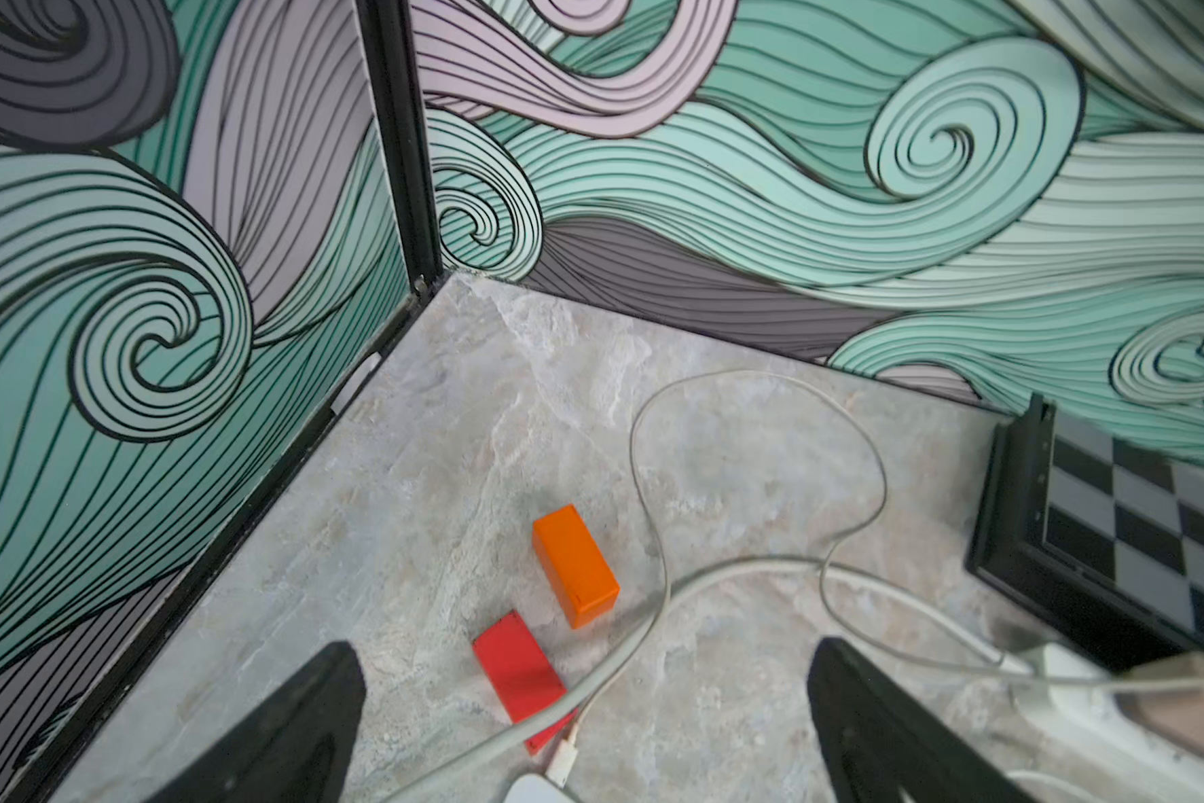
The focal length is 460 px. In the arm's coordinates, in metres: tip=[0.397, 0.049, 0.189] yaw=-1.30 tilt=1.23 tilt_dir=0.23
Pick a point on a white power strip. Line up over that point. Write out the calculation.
White power strip: pixel (1077, 713)
Where the gripper would land: (544, 778)
Gap right in the picture ≈ 0.313 m
Gap up in the picture ≈ 0.031 m
Picture right, in the arm's axes = (cos(yaw), sin(yaw)) = (cos(-1.30), sin(-1.30)) = (0.267, -0.964)
Picture up, in the arm's axes = (-sin(yaw), cos(yaw)) = (0.964, 0.267)
Move = gap right × picture right + gap up × picture up = 0.313 × (0.267, -0.964) + 0.031 × (0.964, 0.267) = (0.113, -0.293) m
New position = tip + move = (0.397, 0.049) + (0.113, -0.293) = (0.510, -0.244) m
Distance to move = √(0.113² + (-0.293)²) = 0.314 m
Already lined up (within 0.02 m)? 0.314 ≥ 0.02, so no
